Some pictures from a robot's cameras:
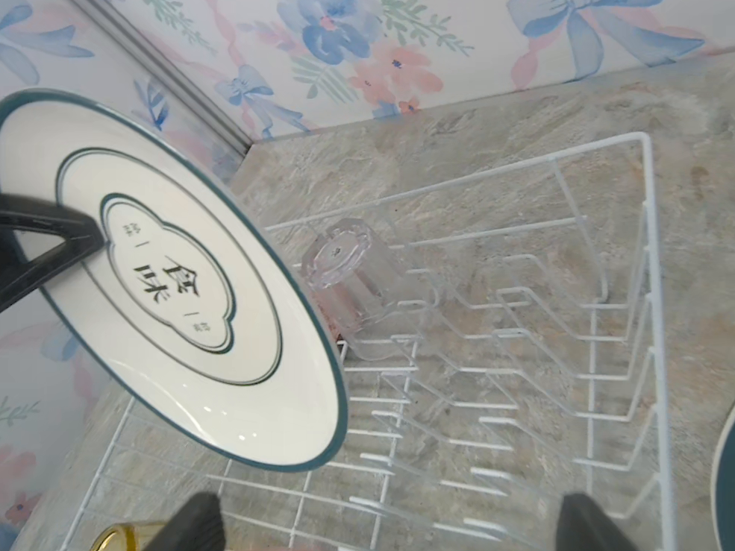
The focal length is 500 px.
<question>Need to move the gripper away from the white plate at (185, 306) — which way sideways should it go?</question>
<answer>Right.</answer>
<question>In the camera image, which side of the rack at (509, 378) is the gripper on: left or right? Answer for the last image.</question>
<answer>Left.</answer>
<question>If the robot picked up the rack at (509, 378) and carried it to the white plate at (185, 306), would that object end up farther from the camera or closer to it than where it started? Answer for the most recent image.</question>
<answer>Closer.</answer>
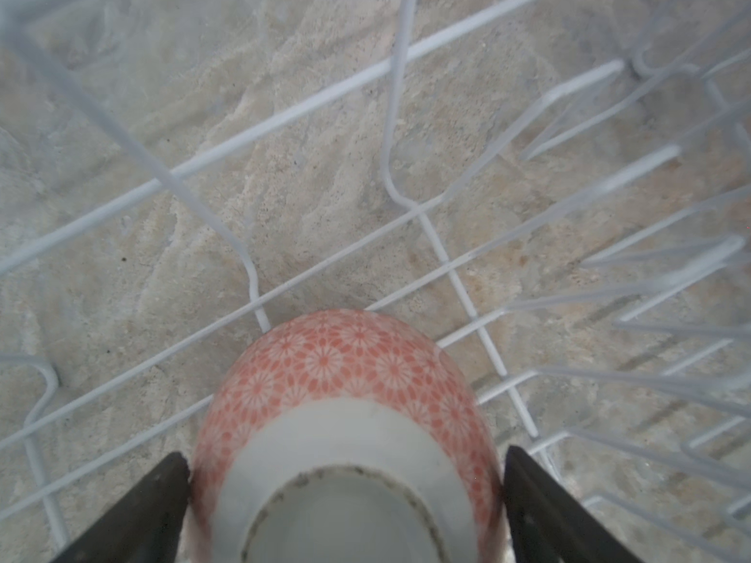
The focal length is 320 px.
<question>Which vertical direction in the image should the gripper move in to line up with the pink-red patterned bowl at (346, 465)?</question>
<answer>Up.</answer>
